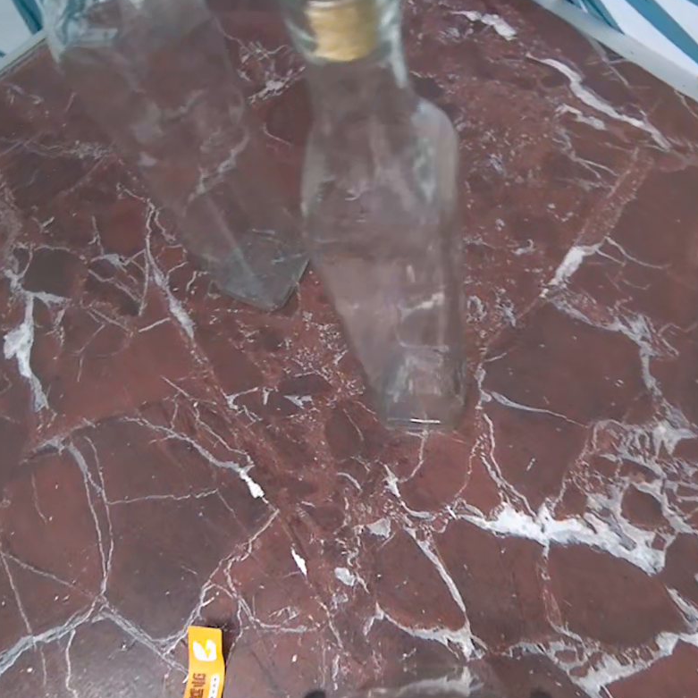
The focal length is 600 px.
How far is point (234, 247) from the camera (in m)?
0.353
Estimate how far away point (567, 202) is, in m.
0.421
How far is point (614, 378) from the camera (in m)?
0.373
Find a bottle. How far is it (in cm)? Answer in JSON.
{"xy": [130, 25], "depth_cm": 23.6}
